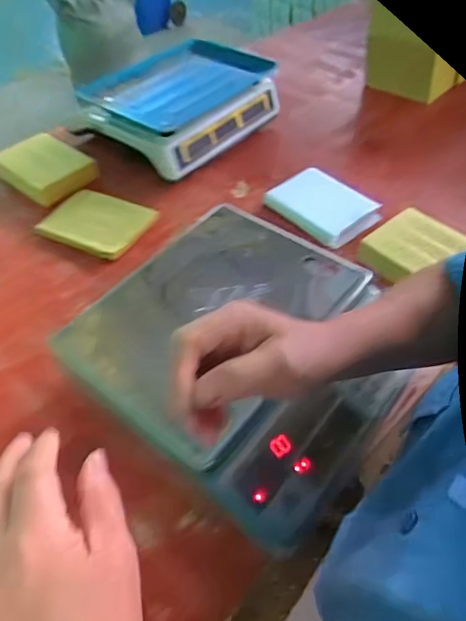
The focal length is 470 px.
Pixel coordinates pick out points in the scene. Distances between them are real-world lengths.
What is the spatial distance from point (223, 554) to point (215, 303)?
0.843 feet

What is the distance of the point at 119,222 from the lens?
749mm

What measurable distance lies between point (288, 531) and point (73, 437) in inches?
10.55

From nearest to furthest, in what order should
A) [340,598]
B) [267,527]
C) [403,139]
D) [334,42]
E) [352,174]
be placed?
[340,598], [267,527], [352,174], [403,139], [334,42]

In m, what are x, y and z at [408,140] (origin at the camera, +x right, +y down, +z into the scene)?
(0.391, -0.378, 1.047)

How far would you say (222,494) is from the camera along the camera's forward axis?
432 mm

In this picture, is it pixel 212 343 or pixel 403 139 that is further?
pixel 403 139

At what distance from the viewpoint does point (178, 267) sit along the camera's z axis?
56.3 cm

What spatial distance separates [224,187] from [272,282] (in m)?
0.383

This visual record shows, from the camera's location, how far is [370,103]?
1.113 m

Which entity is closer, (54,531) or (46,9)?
(54,531)

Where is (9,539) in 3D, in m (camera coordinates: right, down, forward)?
(-0.108, 0.110, 0.226)

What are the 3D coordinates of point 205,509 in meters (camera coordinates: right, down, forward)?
(-0.028, 0.203, 0.479)

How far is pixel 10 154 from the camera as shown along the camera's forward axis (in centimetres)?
84.1

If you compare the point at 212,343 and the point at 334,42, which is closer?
the point at 212,343

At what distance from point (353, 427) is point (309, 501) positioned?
92mm

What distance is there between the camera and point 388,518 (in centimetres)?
31.8

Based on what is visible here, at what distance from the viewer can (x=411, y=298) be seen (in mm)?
399

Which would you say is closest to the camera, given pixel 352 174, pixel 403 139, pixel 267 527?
pixel 267 527

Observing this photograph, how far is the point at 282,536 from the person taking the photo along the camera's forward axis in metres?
0.431

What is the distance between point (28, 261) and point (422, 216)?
0.603m

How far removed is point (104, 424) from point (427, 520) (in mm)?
379

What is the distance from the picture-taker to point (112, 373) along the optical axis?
46.4cm
